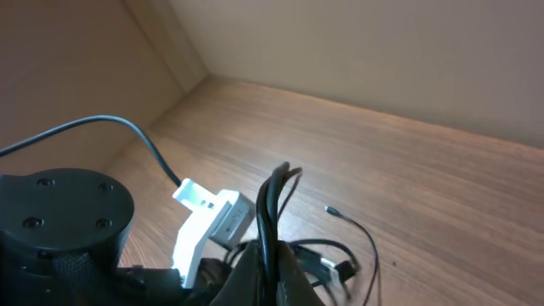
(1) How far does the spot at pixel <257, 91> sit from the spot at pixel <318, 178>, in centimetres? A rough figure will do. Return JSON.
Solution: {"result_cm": 37}
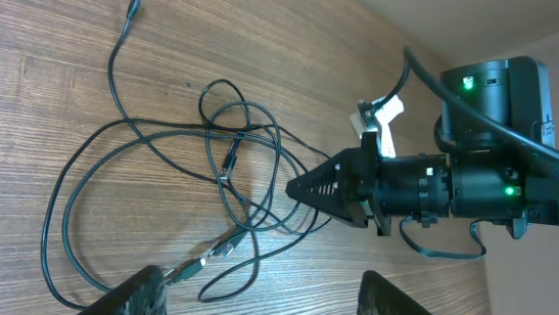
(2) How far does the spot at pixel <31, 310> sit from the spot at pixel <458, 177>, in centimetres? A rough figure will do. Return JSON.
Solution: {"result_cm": 34}
